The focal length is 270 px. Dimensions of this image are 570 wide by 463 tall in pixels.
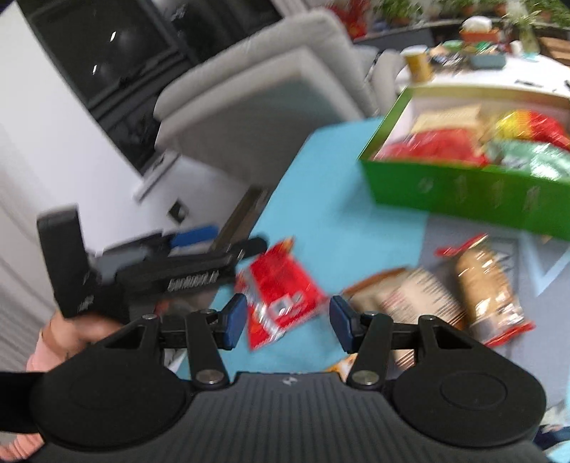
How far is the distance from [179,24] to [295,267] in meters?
1.63

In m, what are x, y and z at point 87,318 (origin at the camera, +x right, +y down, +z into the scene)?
(-0.150, 0.061, 0.148)

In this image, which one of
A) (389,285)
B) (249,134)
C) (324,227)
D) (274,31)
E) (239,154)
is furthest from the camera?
(239,154)

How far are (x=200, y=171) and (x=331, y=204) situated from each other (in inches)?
39.22

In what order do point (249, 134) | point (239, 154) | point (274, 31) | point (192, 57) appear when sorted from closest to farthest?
point (274, 31)
point (249, 134)
point (239, 154)
point (192, 57)

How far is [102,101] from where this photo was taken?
808mm

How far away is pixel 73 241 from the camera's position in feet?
0.43

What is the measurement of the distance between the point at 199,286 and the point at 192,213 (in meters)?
1.07

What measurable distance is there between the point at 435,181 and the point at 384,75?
2.181 feet

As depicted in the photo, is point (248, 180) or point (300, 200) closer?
point (300, 200)

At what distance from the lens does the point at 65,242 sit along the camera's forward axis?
0.12 meters

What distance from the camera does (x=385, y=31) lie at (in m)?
1.59

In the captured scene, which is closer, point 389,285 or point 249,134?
point 389,285

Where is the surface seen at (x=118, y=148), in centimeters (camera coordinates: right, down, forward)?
(-72.0, -37.4, 90.5)

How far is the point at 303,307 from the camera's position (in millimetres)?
235

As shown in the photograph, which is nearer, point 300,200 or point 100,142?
point 300,200

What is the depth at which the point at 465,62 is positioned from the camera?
2.065 feet

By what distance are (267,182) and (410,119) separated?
0.65m

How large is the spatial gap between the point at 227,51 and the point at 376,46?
6.082 ft

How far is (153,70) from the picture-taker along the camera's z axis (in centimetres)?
97.3

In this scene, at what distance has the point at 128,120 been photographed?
925 millimetres

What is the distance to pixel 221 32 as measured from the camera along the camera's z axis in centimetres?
134.3

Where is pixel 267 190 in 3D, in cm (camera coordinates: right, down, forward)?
(-8.8, -19.5, 108.6)
